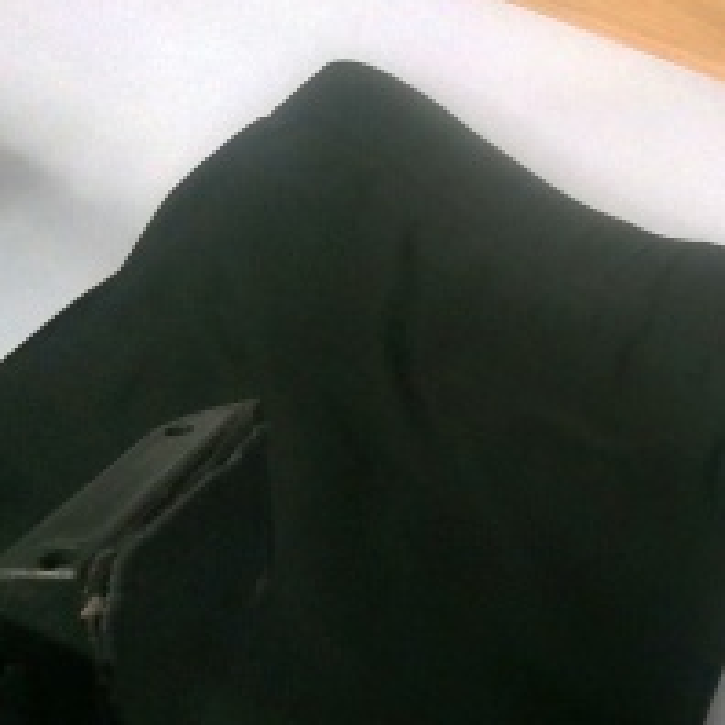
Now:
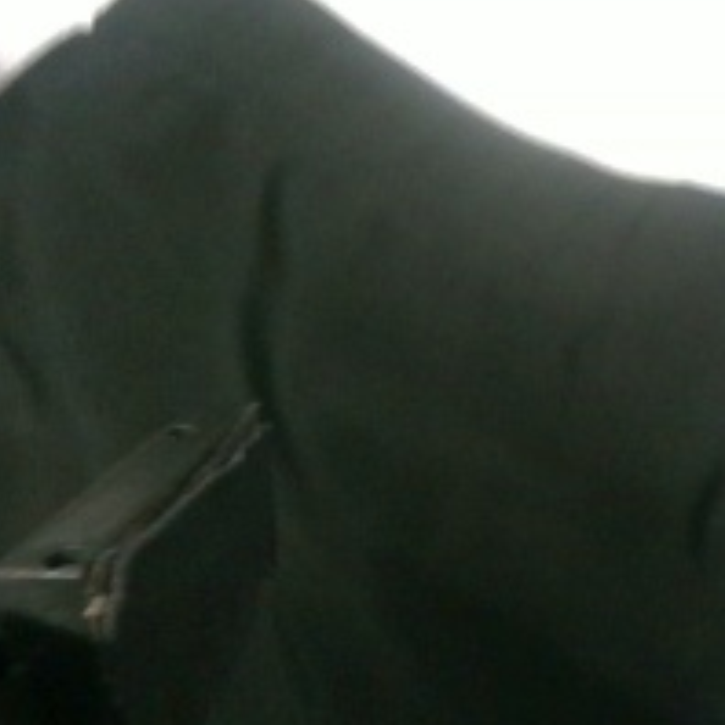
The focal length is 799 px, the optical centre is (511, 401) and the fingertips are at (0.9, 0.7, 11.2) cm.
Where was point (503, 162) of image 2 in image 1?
[576, 225]
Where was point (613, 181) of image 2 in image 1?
[654, 239]
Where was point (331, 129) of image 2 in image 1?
[453, 201]
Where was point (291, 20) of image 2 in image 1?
[424, 118]
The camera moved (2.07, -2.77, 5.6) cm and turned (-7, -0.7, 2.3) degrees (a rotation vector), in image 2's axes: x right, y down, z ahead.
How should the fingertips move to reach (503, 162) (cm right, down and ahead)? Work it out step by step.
In image 1: (576, 225)
Lens distortion: small
Without the rotation = (576, 225) rotated by (7, 0.7, -2.3) degrees = (579, 116)
Parallax in x = 579 - 503 = 76 px
Pixels from centre = 579 - 511 = 68 px
Depth = (focal length * move right - pixels from centre * move ahead) / parallax = (799 * 2.07 - 68 * 5.6) / 76 = (1653.93 - 380.8) / 76 = 1273.13 / 76 = 16.8 cm
Right of the camera = (x - centre x) * depth / focal length = (503 - 511) * 16.8 / 799 = -0.2 cm
Down from the camera = (y - centre y) * depth / focal length = (162 - 401) * 16.8 / 799 = -5.0 cm
From the fingertips = (right, down, depth) - fingertips = (-0.2, -5.0, 16.8) - (0.9, 0.7, 11.2) = (-1.1, -5.7, 5.6) cm
Is that point where the fingertips would close? no
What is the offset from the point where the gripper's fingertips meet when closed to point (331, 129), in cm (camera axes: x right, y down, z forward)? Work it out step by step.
In image 1: (453, 201)
Lens distortion: small
Without the rotation = (453, 201) rotated by (7, 0.7, -2.3) degrees = (450, 96)
Parallax in x = 450 - 331 = 119 px
Pixels from centre = 450 - 511 = -61 px
Depth = (focal length * move right - pixels from centre * move ahead) / parallax = (799 * 2.07 - (-61) * 5.6) / 119 = (1653.93 - (-341.6)) / 119 = 1995.53 / 119 = 16.8 cm
Right of the camera = (x - centre x) * depth / focal length = (331 - 511) * 16.8 / 799 = -3.8 cm
Down from the camera = (y - centre y) * depth / focal length = (129 - 401) * 16.8 / 799 = -5.7 cm
From the fingertips = (right, down, depth) - fingertips = (-3.8, -5.7, 16.8) - (0.9, 0.7, 11.2) = (-4.7, -6.4, 5.6) cm
Is that point where the fingertips would close? no
